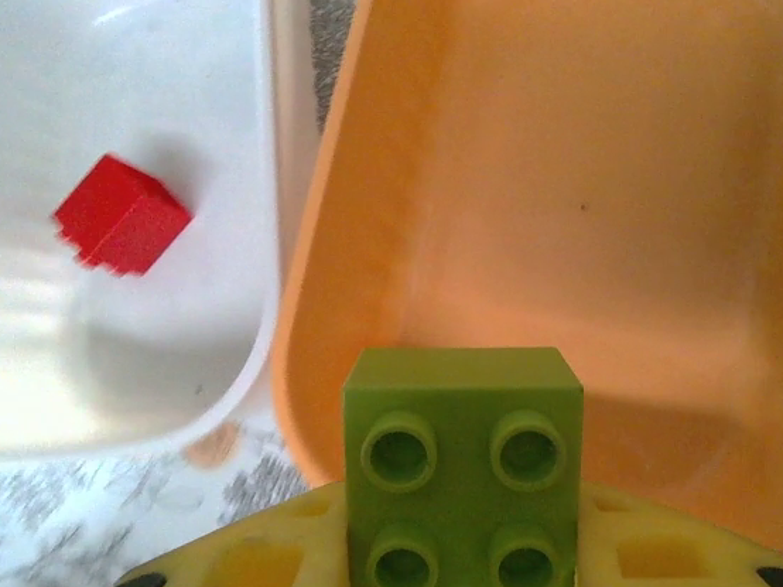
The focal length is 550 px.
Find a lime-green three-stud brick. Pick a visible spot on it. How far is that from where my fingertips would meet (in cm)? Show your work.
Where the fingertips would meet: pixel (459, 509), depth: about 9.3 cm
Lime-green three-stud brick: pixel (462, 437), depth: about 6.9 cm
Ahead = object depth - fingertip depth = 6.9 - 9.3 = -2.4 cm
Right of the fingertips: about 0.0 cm
Down from the fingertips: about -1.8 cm
Distance = sqrt(ahead^2 + right^2 + down^2) = sqrt((-2.4)^2 + 0.0^2 + (-1.8)^2) = 3.0 cm
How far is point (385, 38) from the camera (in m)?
0.19
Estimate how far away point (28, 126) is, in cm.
26.8
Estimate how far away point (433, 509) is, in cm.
7.1
